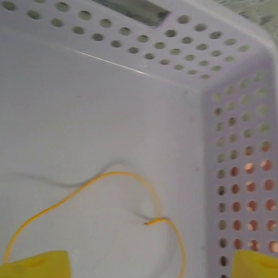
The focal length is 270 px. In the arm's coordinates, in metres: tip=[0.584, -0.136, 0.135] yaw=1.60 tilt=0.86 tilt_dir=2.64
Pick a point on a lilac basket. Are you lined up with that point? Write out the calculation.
Lilac basket: at (247, 171)
Where the gripper would land if lowered vertically: (70, 251)
Error right in the image ≈ 0.127 m
Error up in the image ≈ 0.062 m
Image right, in the arm's axes = (cos(yaw), sin(yaw)) = (cos(1.60), sin(1.60)) = (-0.029, 1.000)
Image up, in the arm's axes = (-sin(yaw), cos(yaw)) = (-1.000, -0.029)
Move = error right × image right + error up × image up = 0.127 × (-0.029, 1.000) + 0.062 × (-1.000, -0.029) = (-0.066, 0.125) m
New position = tip + move = (0.584, -0.136) + (-0.066, 0.125) = (0.518, -0.011) m
Distance to move = √((-0.066)² + 0.125²) = 0.141 m
Lined up (within 0.02 m)? 0.141 ≥ 0.02, so no
